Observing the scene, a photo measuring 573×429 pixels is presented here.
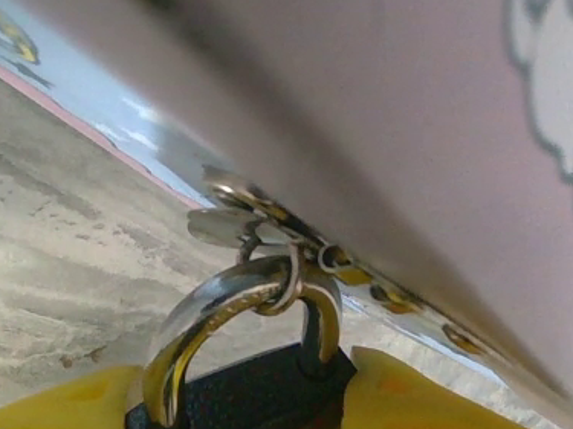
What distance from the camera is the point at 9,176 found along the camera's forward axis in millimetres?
111

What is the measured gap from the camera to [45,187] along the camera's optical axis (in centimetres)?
11.7

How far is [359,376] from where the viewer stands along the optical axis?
86 mm

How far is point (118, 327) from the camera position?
0.147 m

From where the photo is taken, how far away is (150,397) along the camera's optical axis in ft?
0.243

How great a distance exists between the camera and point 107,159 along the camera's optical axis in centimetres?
12.4

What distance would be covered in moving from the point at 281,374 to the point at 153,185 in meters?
0.066

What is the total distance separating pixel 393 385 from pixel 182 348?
3.0 centimetres

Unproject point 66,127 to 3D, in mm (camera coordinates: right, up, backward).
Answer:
(-44, 17, -115)

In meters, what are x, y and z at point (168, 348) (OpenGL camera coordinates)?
(-0.014, -0.016, -0.073)

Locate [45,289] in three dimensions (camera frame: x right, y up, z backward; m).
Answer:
(-0.053, -0.017, -0.128)

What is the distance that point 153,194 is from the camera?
13.7 cm

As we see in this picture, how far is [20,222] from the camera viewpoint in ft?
0.383

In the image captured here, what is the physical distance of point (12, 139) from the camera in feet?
0.355
